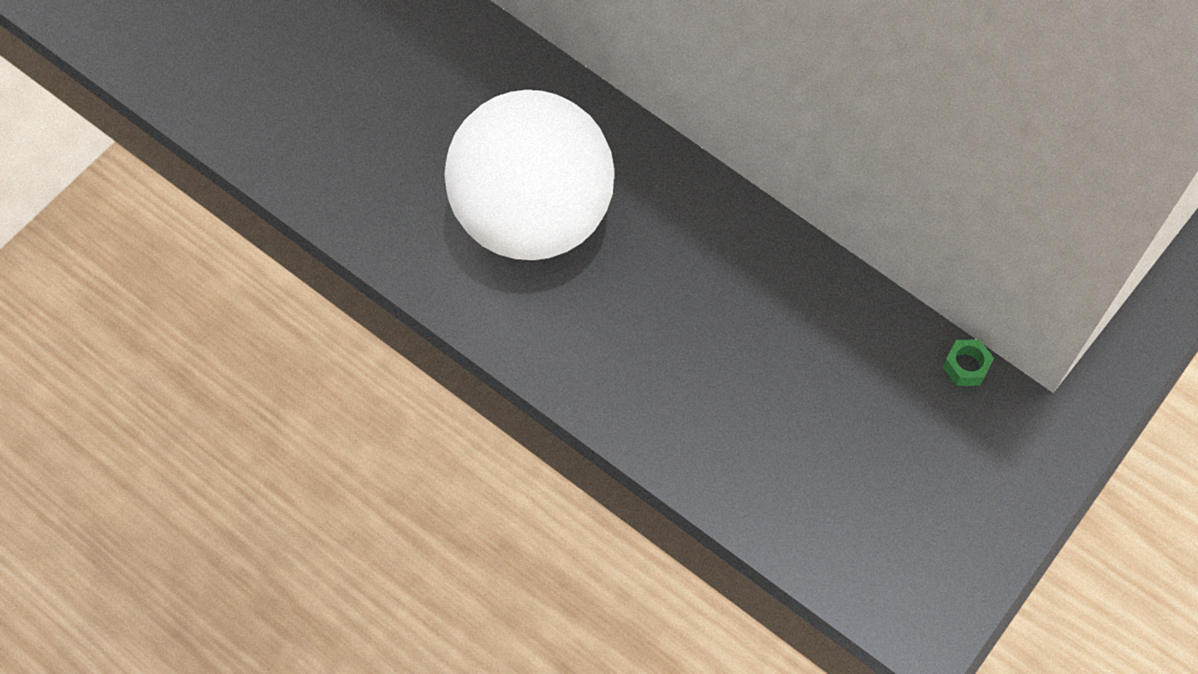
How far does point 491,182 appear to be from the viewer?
13.88 inches

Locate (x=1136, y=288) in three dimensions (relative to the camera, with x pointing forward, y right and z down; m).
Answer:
(0.379, 0.130, -0.012)

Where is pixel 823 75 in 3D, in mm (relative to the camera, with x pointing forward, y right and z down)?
(334, 48, -56)

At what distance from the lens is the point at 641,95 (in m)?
0.40

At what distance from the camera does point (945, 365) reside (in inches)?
14.50

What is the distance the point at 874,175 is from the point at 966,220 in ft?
0.08

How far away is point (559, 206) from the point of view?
0.35m

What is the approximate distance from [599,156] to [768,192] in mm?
52

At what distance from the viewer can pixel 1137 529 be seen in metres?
1.10

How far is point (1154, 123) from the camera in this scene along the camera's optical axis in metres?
0.27

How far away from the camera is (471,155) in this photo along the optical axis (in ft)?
1.17

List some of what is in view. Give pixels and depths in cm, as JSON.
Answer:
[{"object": "nut", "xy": [975, 352], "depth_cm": 36.9}]

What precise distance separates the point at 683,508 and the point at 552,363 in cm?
4.7

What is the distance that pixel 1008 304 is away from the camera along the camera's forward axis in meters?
0.35

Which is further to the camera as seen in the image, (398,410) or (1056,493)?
(398,410)

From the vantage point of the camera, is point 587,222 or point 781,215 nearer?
point 587,222

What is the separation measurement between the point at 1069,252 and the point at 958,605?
0.270ft

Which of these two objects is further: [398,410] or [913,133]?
[398,410]
